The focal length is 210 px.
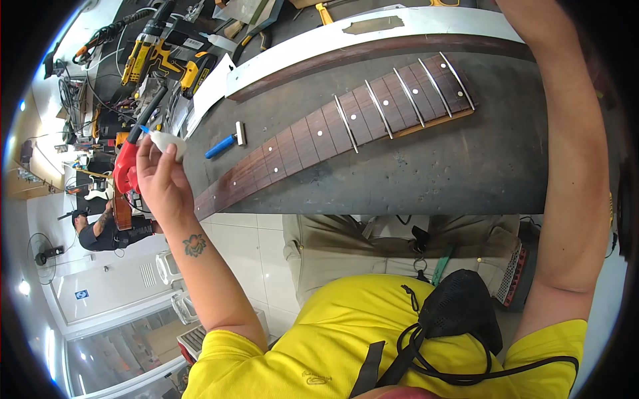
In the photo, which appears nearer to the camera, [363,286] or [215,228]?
[363,286]

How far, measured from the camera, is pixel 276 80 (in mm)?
246

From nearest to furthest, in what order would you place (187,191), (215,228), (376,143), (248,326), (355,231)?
(376,143) → (187,191) → (248,326) → (355,231) → (215,228)

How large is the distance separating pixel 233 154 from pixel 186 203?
113 mm

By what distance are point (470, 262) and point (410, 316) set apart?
0.187m

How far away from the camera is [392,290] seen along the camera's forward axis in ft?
1.019

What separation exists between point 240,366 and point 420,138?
335 millimetres

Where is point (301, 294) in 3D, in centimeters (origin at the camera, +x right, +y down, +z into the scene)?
(-4.7, 21.5, 49.2)

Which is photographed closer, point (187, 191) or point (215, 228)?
point (187, 191)

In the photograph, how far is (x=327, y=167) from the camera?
23.7 centimetres

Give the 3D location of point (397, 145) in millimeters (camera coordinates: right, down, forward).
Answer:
(81, -68, 197)

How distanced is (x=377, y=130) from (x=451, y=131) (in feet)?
0.264

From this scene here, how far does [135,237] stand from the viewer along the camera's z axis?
1278 millimetres

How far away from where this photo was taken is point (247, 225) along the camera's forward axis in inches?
54.11

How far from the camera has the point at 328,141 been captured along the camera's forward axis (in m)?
0.206

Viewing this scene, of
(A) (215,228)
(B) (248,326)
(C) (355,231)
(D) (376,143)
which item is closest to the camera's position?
(D) (376,143)

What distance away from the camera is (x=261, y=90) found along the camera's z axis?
26.8 centimetres

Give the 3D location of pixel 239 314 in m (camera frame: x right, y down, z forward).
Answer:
(-0.150, 0.194, 0.324)

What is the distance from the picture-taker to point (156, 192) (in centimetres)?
22.0

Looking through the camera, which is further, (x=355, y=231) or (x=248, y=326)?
(x=355, y=231)

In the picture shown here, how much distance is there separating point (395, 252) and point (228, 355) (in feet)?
1.299

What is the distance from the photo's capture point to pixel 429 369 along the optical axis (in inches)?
5.31

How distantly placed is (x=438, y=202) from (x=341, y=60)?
0.204 meters
